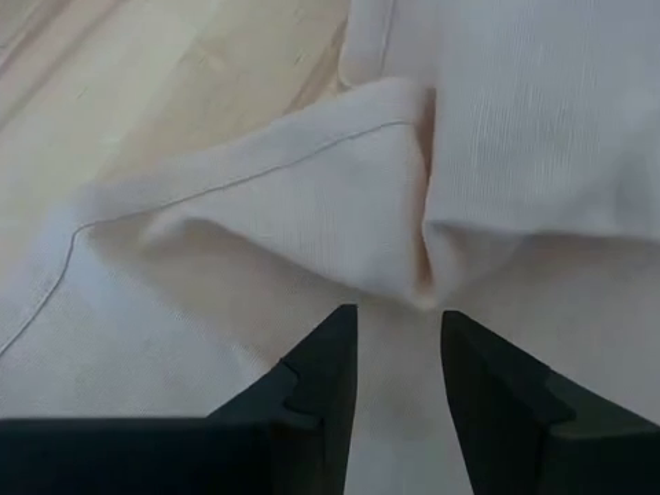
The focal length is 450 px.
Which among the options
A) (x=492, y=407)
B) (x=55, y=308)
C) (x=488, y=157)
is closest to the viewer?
(x=492, y=407)

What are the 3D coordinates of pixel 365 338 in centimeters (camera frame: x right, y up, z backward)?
(1.1, -2.7, -13.2)

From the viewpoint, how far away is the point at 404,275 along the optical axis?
0.118 meters

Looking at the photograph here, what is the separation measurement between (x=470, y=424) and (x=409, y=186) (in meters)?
0.062

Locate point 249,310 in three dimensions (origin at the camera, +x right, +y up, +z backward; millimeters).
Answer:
(-24, -19, -134)

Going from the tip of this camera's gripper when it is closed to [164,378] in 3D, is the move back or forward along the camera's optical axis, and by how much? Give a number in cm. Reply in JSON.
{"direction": "forward", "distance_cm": 2.1}

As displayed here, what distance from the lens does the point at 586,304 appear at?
13.2cm

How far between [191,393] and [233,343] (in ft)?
0.058

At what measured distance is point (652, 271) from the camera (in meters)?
0.133

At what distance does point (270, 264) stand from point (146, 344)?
42 mm

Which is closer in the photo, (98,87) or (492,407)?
(492,407)

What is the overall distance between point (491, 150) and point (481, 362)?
0.059 meters

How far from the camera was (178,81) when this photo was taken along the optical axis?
14.2 centimetres

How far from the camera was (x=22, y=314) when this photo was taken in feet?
0.436

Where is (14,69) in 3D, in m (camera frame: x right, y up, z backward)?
(-0.097, 0.055, -0.142)

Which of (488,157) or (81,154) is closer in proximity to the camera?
(488,157)

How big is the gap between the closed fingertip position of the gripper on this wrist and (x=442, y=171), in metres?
0.041

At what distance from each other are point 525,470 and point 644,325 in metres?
0.099

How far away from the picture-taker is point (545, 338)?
13.1cm

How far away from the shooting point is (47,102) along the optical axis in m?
0.141

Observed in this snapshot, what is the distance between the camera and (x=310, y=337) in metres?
0.085

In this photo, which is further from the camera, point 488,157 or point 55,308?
point 55,308

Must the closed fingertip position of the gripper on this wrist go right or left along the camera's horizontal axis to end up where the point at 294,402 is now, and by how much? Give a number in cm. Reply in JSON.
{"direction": "left", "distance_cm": 2.3}

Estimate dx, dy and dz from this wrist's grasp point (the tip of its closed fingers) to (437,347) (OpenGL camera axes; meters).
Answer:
(0.014, -0.011, -0.022)

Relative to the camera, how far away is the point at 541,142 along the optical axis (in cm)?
11.0

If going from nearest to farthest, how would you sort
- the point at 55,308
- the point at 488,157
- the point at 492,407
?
the point at 492,407, the point at 488,157, the point at 55,308
